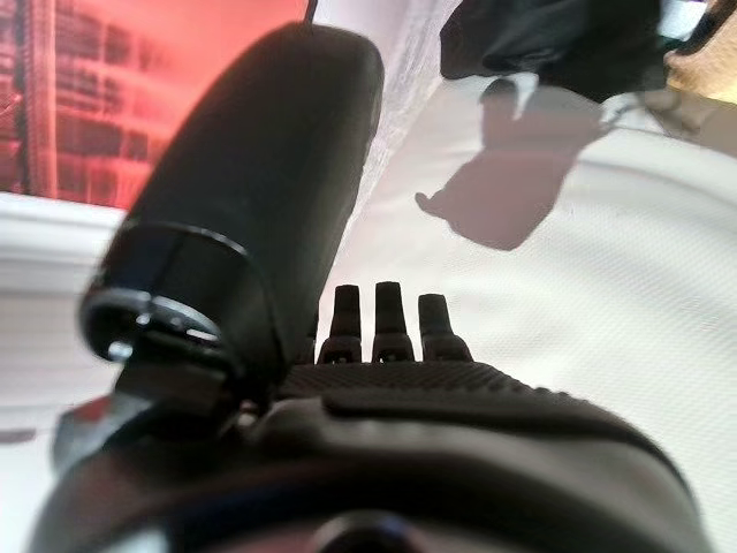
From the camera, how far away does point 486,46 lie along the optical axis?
442mm

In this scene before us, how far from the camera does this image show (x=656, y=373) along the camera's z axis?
0.22 m

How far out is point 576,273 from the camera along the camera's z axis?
0.27 meters

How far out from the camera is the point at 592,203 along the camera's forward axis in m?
0.29

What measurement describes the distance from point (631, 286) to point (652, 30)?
1.081 feet

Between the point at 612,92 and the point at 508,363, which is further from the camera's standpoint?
the point at 612,92

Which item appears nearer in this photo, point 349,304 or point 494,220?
point 349,304

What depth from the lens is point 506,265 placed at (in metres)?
0.31

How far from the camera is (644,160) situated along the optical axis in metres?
0.31

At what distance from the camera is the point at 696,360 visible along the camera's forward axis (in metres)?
0.21

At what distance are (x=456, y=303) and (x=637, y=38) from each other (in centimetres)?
35.9

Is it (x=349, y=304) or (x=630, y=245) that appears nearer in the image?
(x=349, y=304)

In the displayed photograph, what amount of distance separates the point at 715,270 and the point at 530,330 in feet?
0.39

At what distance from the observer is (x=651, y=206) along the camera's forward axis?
27.1 cm

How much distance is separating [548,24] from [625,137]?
0.17m

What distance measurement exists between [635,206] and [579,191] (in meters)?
0.04

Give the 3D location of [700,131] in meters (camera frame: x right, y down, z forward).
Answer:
(0.355, -0.140, 0.342)

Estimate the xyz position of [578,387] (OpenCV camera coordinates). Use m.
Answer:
(0.165, 0.080, 0.245)

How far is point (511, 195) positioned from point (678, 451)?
0.755 ft

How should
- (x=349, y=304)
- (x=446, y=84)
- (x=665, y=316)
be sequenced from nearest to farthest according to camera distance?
(x=349, y=304), (x=665, y=316), (x=446, y=84)

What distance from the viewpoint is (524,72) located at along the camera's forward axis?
427 millimetres

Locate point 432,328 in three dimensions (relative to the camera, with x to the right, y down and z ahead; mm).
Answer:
(35, 21, 134)

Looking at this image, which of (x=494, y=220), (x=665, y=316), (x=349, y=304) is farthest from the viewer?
(x=494, y=220)
